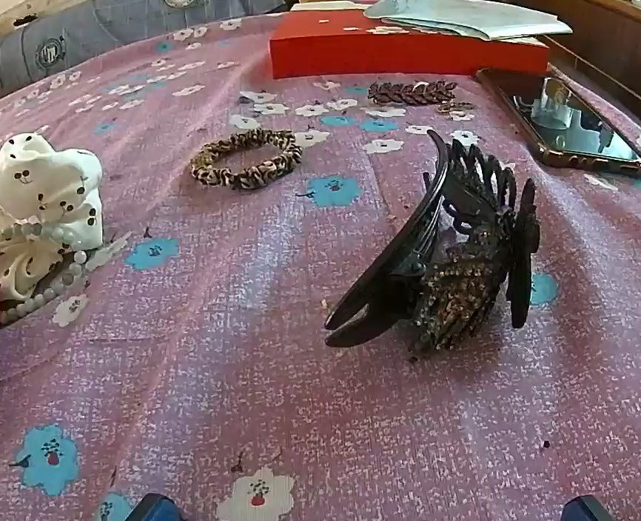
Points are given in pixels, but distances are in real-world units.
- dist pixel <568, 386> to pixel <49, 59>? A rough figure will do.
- 77 inches
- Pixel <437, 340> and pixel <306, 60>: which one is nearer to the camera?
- Pixel <437, 340>
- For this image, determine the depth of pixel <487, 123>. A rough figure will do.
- 11 inches
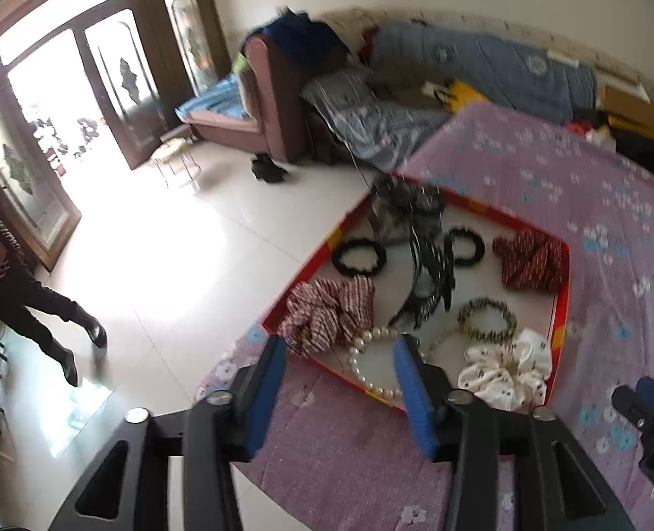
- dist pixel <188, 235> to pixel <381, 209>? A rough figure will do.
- 65 inches
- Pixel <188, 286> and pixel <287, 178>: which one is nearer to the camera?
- Pixel <188, 286>
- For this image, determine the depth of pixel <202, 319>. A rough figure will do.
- 50 inches
